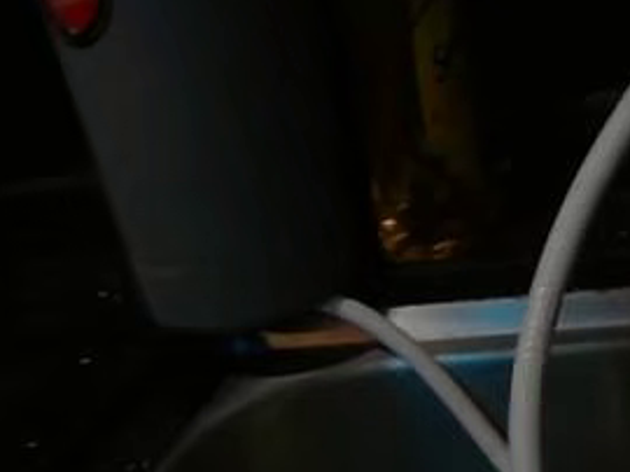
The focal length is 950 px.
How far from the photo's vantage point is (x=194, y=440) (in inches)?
16.74

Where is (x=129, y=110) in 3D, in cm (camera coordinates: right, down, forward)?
(-8.1, -5.4, 42.1)

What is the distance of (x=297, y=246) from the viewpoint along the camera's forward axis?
0.44m

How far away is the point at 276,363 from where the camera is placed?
47.1cm

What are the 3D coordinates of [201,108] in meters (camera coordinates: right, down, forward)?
(-0.048, -0.054, 0.414)

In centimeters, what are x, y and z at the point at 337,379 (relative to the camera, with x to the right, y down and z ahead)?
(1.1, 7.1, 45.7)

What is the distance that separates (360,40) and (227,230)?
108 mm

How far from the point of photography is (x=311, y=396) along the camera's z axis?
1.497 ft

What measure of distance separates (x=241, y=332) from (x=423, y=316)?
0.299ft

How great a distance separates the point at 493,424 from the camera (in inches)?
17.35

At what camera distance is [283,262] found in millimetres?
443

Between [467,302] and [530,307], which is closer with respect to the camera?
[530,307]

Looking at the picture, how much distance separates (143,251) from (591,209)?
22.8cm

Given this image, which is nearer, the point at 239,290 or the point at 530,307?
the point at 530,307

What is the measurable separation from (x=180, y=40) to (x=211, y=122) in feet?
0.12

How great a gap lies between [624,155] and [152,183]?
21.5 cm

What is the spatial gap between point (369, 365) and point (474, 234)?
0.298 feet

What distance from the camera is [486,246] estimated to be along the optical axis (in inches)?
18.90

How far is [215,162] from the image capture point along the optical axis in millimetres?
423

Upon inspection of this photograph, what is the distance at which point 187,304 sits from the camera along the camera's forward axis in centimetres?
45.2
